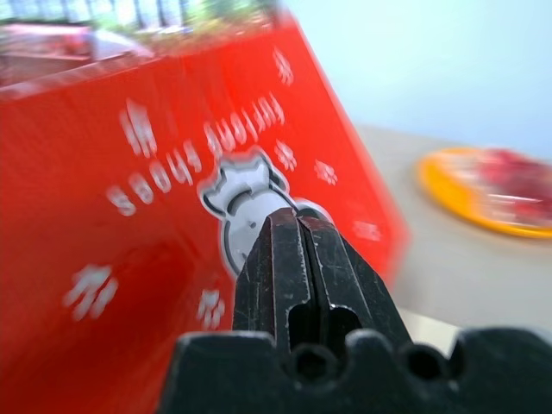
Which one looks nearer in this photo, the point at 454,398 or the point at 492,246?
the point at 454,398

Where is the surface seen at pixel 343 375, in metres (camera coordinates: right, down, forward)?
(0.012, 0.027, 0.055)

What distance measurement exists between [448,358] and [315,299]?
26 millimetres

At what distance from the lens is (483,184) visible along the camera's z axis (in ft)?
1.205

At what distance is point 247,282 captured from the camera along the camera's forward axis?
7.0 centimetres

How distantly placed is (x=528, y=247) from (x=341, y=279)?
0.340 metres

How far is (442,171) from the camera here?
1.295 feet

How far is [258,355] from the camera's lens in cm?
5.7

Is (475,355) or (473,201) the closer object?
(475,355)

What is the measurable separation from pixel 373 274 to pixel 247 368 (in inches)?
1.30

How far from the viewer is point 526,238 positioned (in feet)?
1.079

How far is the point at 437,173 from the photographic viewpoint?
0.395 metres

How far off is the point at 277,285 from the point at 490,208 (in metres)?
0.352

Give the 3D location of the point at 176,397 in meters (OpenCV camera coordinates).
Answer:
(-0.013, 0.027, 0.047)

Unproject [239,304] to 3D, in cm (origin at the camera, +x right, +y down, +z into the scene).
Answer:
(-0.6, 1.9, 6.8)

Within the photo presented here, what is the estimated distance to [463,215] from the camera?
0.339 m

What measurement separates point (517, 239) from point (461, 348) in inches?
13.29

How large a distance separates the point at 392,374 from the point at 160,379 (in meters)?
0.082

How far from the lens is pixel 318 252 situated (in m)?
0.074

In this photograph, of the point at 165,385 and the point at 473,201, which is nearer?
the point at 165,385

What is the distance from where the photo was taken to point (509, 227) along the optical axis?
12.64 inches
